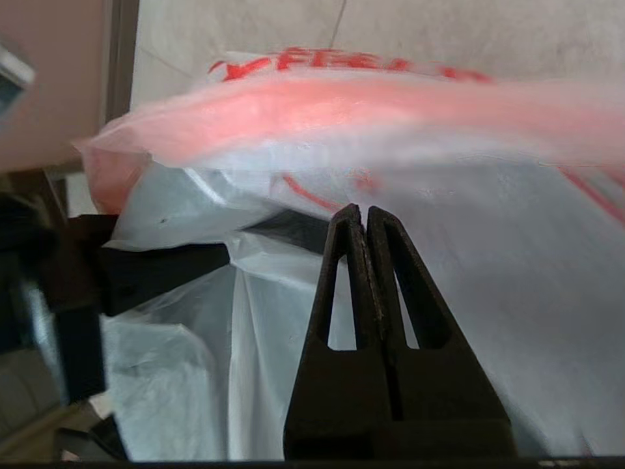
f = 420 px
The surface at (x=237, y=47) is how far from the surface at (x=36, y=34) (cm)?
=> approx. 24.5 cm
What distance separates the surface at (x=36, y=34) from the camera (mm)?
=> approx. 511 mm
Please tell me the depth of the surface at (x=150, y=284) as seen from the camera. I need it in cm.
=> approx. 18.5 cm
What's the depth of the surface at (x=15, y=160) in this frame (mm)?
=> approx. 571 mm
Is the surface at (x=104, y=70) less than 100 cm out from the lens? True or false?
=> true
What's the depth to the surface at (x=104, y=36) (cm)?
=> approx. 57.0 cm
